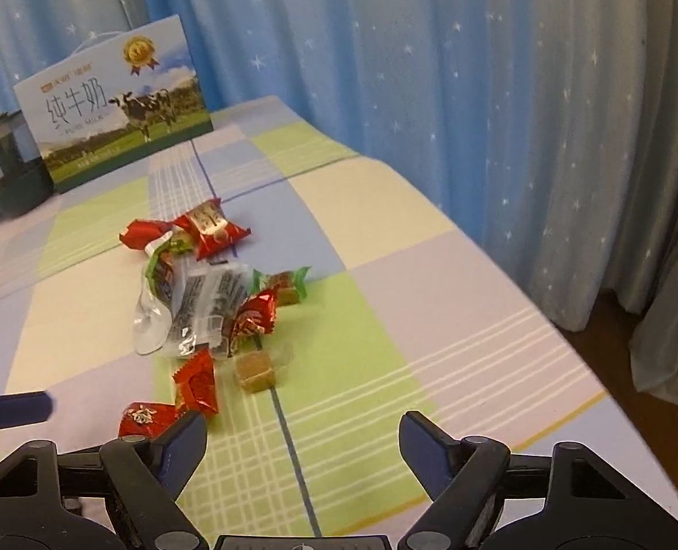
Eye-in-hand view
Input: how far away is the surface at 450,250 from the camera in this shot
Output: About 12.5 inches
Input: At what distance from the camera does the surface at 620,190 appear?
Output: About 33.5 inches
Input: What distance is the surface at 182,59 from the camera at?
Output: About 22.0 inches
Input: Could you estimate how far the surface at 3,179 is from the camera?
Output: About 21.0 inches
